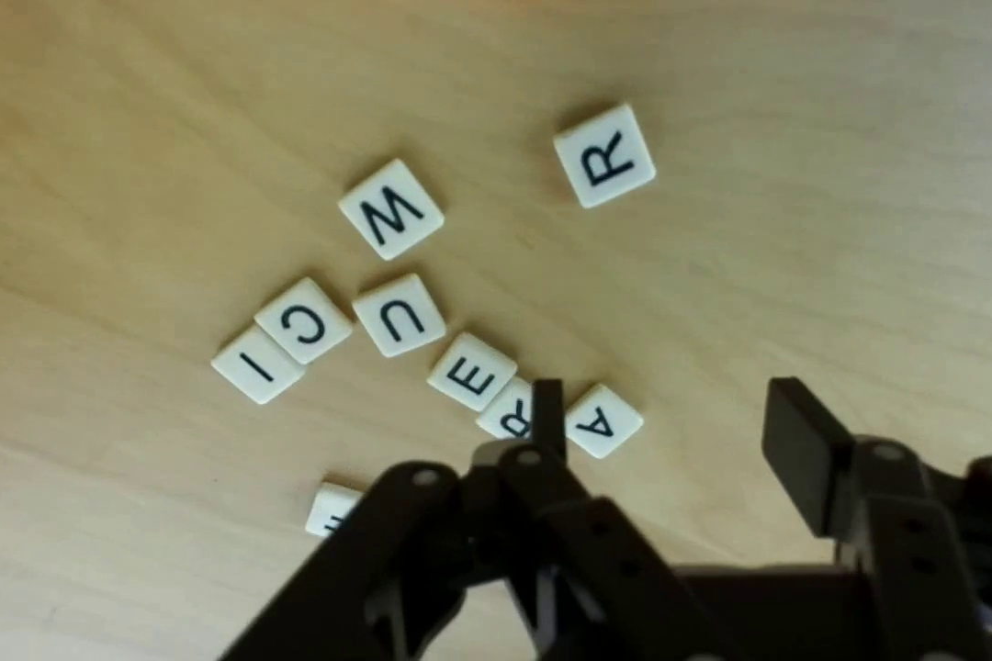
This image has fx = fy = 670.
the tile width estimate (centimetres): 1.9
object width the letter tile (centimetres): 1.9
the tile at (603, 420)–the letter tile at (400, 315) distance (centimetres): 6.5
